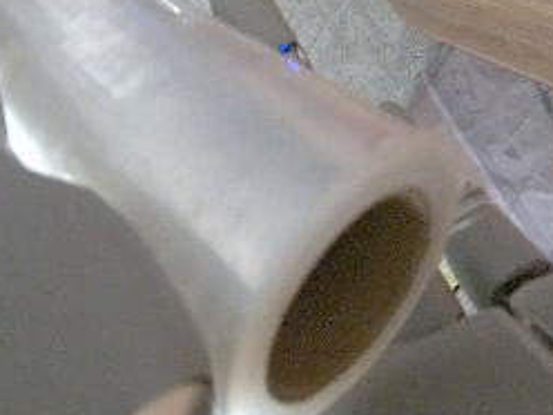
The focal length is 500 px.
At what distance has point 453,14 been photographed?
0.734 m

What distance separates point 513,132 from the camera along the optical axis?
71.4 centimetres

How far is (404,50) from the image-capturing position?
97.0 cm

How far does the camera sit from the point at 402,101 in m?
0.949

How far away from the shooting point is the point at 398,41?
37.62 inches

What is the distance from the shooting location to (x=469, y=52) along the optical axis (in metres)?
0.832
